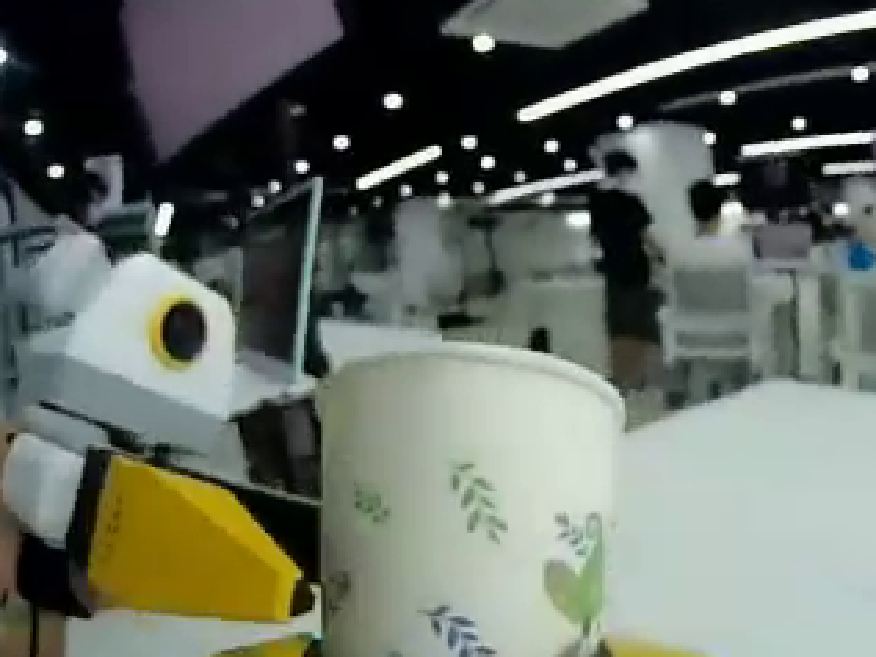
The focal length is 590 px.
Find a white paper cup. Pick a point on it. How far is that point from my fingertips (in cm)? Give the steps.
Where the fingertips would meet: pixel (501, 629), depth ≈ 12.8 cm
White paper cup: pixel (471, 454), depth ≈ 9.4 cm
Forward = object depth - fingertip depth = 9.4 - 12.8 = -3.4 cm
Right of the fingertips ≈ -0.8 cm
Down from the fingertips ≈ -4.5 cm
Total distance = sqrt(forward^2 + right^2 + down^2) = sqrt((-3.4)^2 + (-0.8)^2 + (-4.5)^2) = 5.7 cm
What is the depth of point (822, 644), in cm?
31.7
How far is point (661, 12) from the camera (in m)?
3.232
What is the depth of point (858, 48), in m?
3.374
